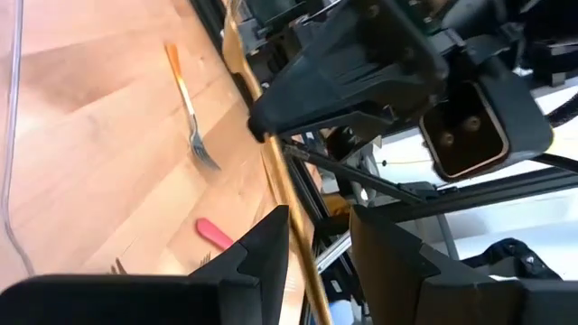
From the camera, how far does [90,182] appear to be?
0.759 ft

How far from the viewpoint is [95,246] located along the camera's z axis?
0.726 ft

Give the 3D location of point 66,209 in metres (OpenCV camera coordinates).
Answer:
(-0.164, 0.032, 0.210)

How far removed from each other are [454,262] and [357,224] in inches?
1.34

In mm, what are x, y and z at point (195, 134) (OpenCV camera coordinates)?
(-119, -39, 363)

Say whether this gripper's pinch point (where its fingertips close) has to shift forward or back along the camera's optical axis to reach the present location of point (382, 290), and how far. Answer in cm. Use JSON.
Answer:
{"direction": "back", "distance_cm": 3.3}

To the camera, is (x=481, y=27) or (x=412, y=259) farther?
(x=481, y=27)

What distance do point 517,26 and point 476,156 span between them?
0.08 m

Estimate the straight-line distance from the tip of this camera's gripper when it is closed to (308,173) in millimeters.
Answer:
543

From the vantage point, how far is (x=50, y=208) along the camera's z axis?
20.1 cm

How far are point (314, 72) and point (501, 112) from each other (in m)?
0.09

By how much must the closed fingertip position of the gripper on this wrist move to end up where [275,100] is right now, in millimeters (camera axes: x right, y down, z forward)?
(-17, -45, 10)

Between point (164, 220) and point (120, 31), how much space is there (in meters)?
0.20

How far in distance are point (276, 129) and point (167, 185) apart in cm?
22.4

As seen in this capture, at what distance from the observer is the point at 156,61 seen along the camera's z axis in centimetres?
33.8

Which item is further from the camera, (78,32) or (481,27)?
(78,32)

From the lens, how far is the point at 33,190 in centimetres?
19.6

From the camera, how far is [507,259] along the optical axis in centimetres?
62.7

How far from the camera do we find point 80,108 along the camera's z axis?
0.24 metres

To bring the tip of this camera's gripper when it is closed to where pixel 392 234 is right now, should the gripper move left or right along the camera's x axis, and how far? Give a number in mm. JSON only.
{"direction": "right", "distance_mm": 17}

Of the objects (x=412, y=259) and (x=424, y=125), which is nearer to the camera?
(x=412, y=259)

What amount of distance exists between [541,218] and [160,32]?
269.6 centimetres

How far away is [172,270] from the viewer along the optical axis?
279 mm

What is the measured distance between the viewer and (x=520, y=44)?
0.515 ft

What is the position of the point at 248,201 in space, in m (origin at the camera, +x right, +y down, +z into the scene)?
(-0.064, 0.054, 0.435)

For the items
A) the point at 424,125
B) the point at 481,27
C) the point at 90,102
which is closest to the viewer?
the point at 481,27

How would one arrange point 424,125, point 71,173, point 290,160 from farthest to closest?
point 290,160 > point 71,173 > point 424,125
